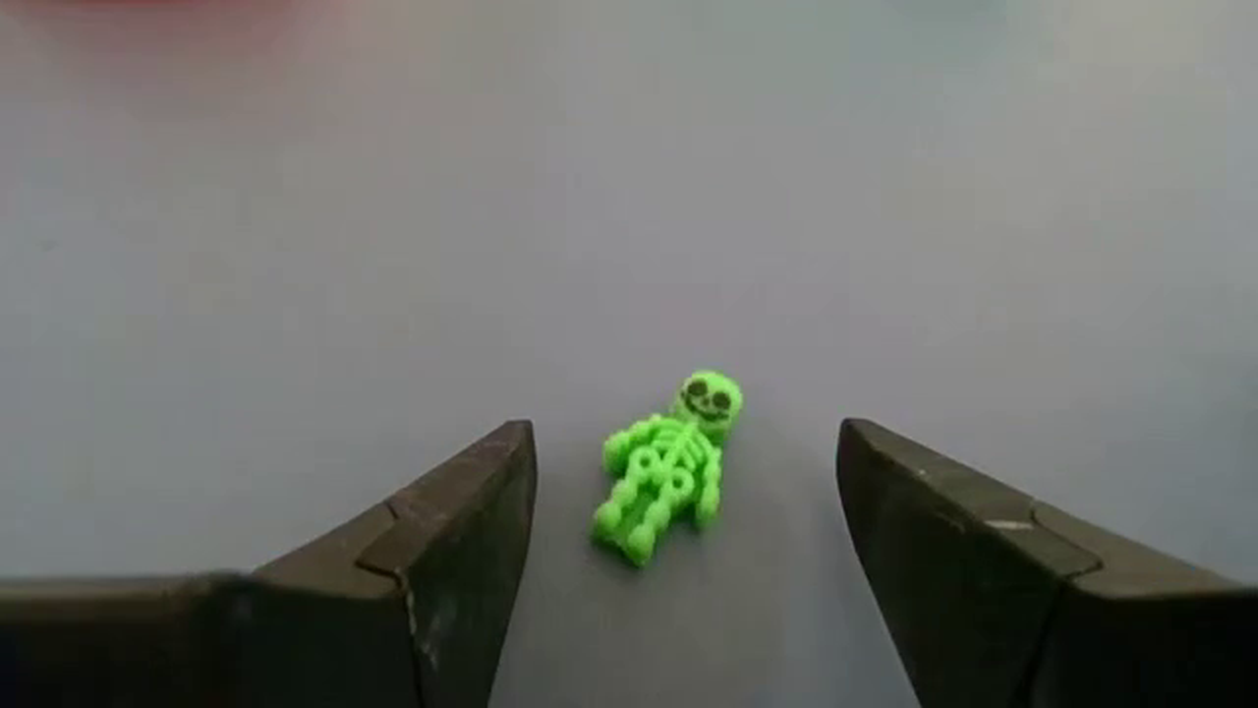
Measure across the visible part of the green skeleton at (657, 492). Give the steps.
Physical span ≈ 3.1 cm
Edge pixels: (641, 568), (679, 389)
Span in the image = sqrt((679 - 641)^2 + (568 - 389)^2) = 183 px
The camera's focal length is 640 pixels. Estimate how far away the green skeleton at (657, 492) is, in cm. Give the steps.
Distance = focal length * physical span / span in the image = 640 * 3.1 / 183 = 10.8 cm
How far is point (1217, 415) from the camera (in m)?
0.134
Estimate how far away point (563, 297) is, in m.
0.136
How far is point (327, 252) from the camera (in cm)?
13.8
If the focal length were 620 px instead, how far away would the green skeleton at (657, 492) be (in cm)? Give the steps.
Distance = focal length * physical span / span in the image = 620 * 3.1 / 183 = 10.5 cm
